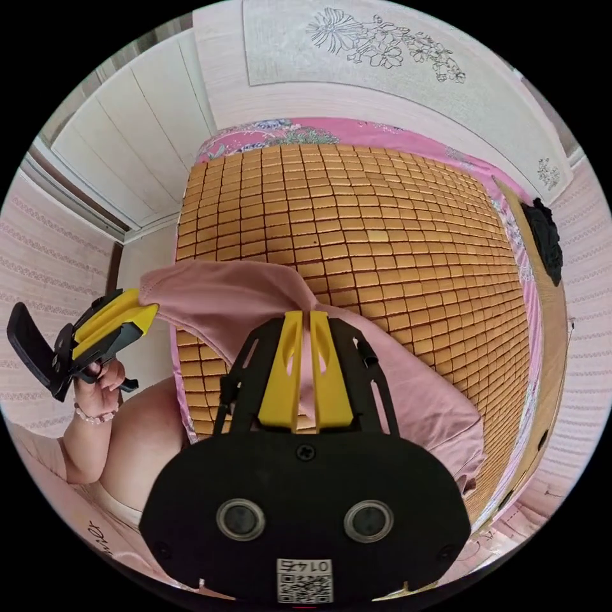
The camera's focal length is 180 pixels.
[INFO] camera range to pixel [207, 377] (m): 0.249
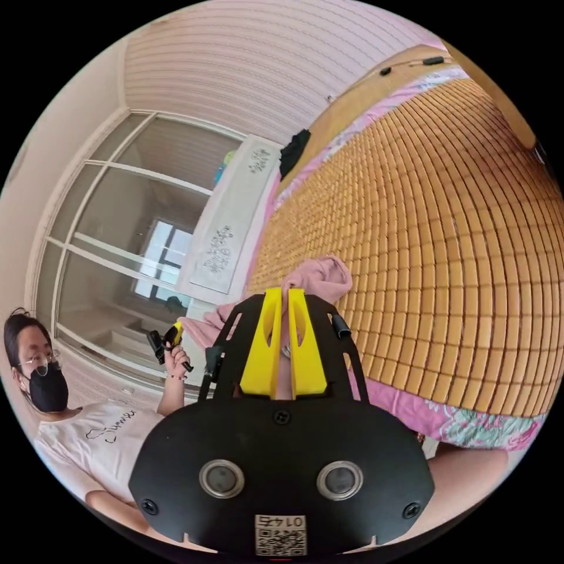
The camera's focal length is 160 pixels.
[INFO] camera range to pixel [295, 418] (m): 0.044
